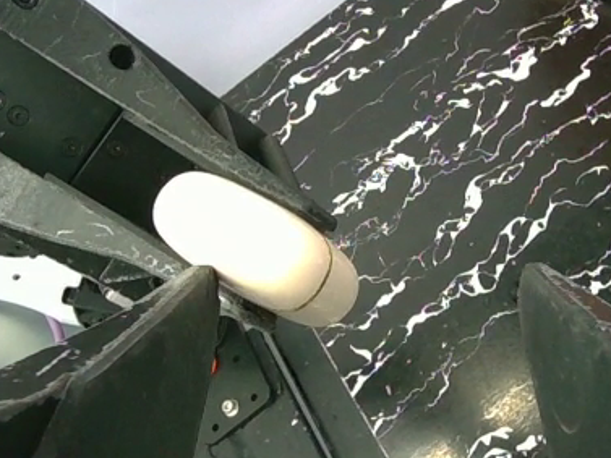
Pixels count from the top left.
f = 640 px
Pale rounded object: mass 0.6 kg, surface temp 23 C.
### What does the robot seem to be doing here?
It looks like one gripper is holding a smooth pale object while the camera's own gripper comes in with its jaws open, maybe for a handover.

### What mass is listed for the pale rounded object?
Its listed mass is 0.6 kg.

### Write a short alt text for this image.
Wrist-camera view of a rounded cream-white object between dark metal robot parts, with a black marble-patterned surface behind.

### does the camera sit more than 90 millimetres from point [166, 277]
yes

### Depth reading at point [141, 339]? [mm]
104

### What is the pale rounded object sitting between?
It's between two dark, scuffed metal bars on the left side of the view.

